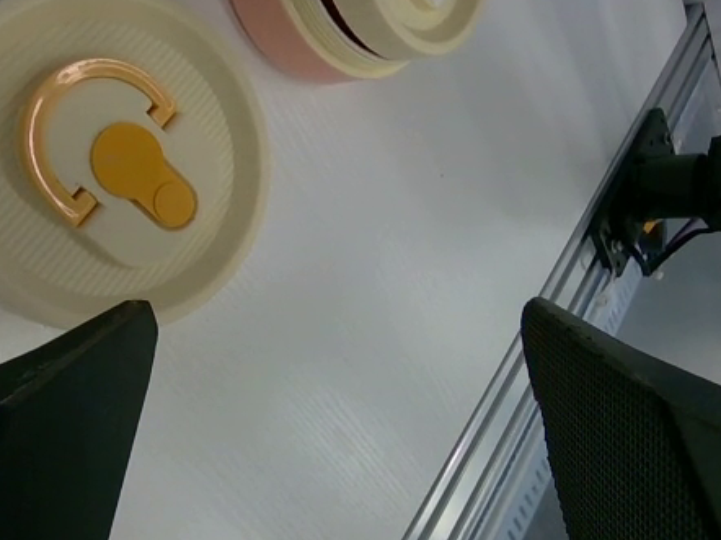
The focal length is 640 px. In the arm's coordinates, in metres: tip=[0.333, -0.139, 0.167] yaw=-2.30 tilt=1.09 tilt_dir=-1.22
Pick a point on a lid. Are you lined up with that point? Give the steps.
Lid: pixel (85, 155)
Spot straight below the gripper: (85, 288)
Offset right in the picture ≈ -0.025 m
Offset up in the picture ≈ 0.045 m
Picture right, in the arm's axes = (cos(yaw), sin(yaw)) = (cos(-2.30), sin(-2.30)) = (-0.666, -0.746)
Picture up, in the arm's axes = (-sin(yaw), cos(yaw)) = (0.746, -0.666)
Move = offset right · picture right + offset up · picture up = -0.025 · (-0.666, -0.746) + 0.045 · (0.746, -0.666) = (0.050, -0.011) m
New position = tip + move = (0.333, -0.139) + (0.050, -0.011) = (0.383, -0.150) m
Length of the move = √(0.050² + (-0.011)²) = 0.051 m
Lined up (within 0.02 m)? 0.051 ≥ 0.02, so no
